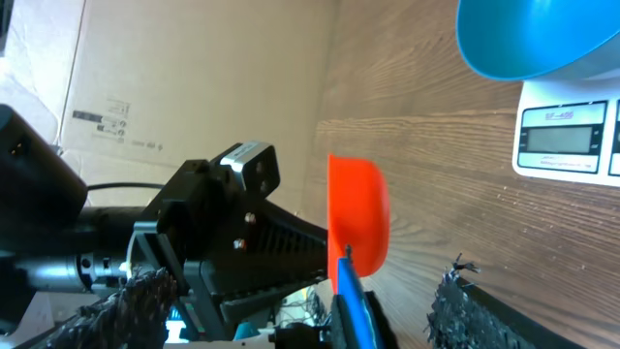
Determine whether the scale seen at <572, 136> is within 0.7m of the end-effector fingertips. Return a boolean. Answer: true
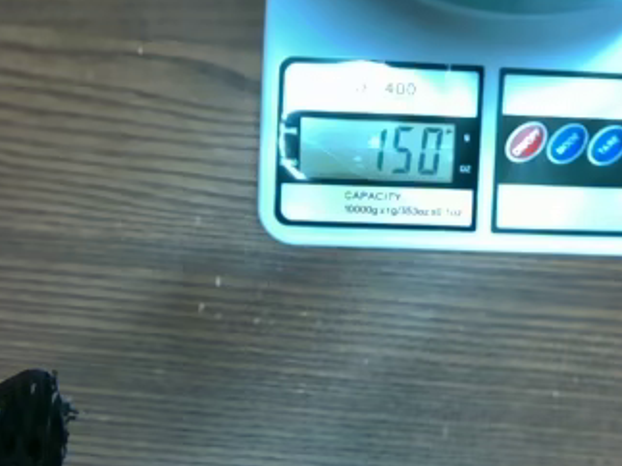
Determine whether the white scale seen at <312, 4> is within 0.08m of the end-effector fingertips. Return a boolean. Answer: false
